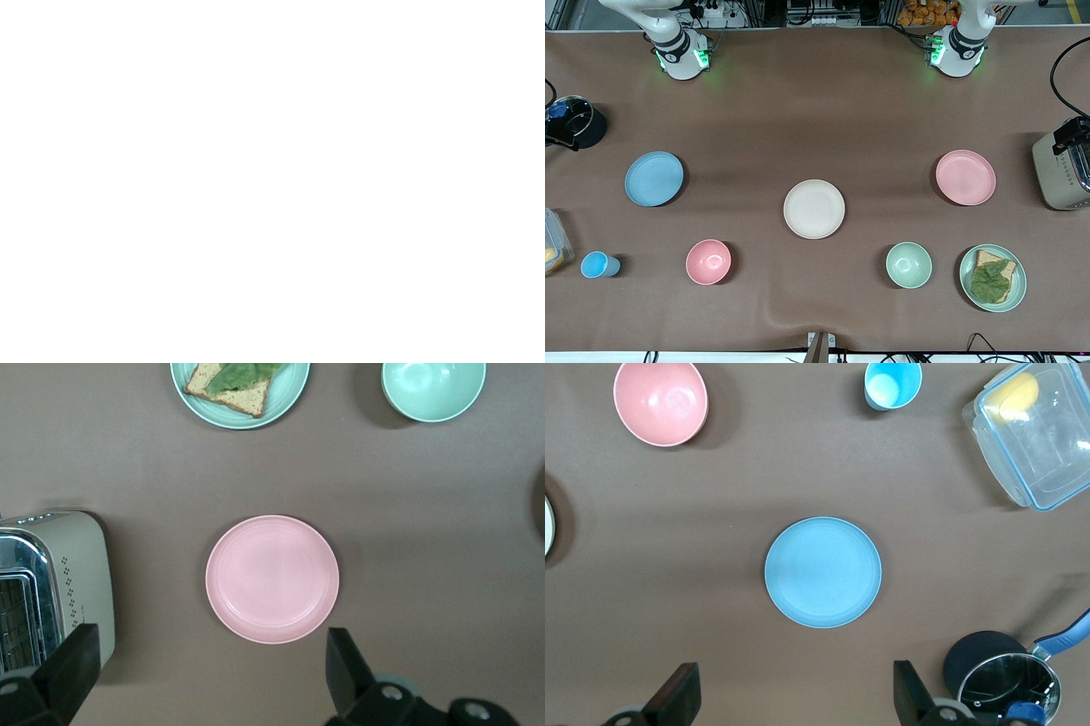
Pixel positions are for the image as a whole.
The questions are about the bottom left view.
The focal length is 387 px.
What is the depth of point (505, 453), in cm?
56.5
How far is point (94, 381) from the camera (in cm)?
57.4
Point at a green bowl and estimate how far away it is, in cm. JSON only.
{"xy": [434, 370], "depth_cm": 54.4}
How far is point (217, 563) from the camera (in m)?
0.588
